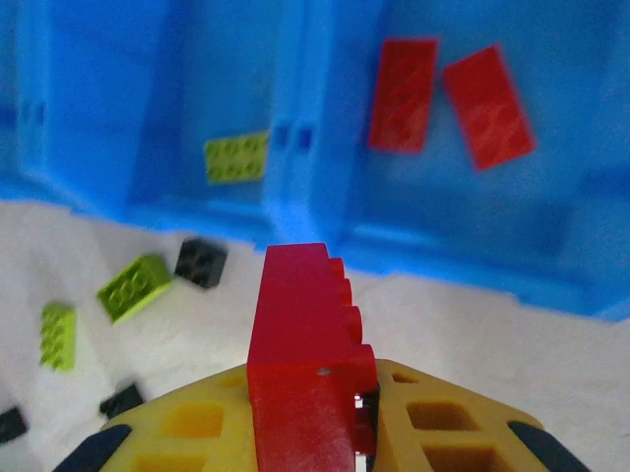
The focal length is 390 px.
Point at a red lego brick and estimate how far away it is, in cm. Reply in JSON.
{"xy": [482, 92], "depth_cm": 22.0}
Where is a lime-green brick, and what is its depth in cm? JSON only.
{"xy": [145, 279], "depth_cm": 31.5}
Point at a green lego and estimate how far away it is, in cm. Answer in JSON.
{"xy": [234, 159], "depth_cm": 28.2}
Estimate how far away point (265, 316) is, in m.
0.083
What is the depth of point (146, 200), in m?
0.281
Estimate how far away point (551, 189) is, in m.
0.230
